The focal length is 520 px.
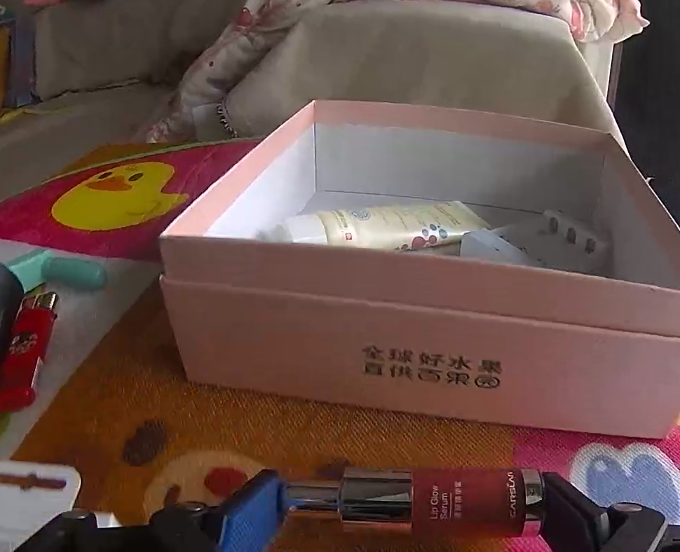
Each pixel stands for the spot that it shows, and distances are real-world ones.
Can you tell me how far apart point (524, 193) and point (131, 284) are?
246mm

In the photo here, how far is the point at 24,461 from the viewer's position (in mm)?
173

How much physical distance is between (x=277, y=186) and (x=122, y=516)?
18.8 cm

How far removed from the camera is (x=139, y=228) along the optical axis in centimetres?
33.3

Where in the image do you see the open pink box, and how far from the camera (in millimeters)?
[435,368], 174 millimeters

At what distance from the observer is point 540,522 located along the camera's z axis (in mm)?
109

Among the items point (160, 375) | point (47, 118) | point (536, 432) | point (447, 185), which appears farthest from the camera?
point (47, 118)

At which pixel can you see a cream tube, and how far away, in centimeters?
[393, 224], 28.4 centimeters

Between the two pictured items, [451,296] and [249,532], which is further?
[451,296]

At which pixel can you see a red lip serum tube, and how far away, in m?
(435, 501), 0.116 m

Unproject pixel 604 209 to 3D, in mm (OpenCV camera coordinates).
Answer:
(160, -46, 291)

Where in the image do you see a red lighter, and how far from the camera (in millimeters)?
(23, 350), 216 millimeters

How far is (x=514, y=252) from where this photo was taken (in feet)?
0.84

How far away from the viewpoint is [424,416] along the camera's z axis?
0.19 m

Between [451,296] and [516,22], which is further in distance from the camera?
[516,22]

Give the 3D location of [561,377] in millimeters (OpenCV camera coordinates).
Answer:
(75, 34, 164)

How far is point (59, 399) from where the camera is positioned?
0.20 m

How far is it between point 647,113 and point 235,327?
0.91m

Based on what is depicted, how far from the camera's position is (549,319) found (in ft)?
0.51

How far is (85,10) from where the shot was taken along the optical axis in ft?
3.73

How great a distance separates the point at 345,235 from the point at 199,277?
0.11m
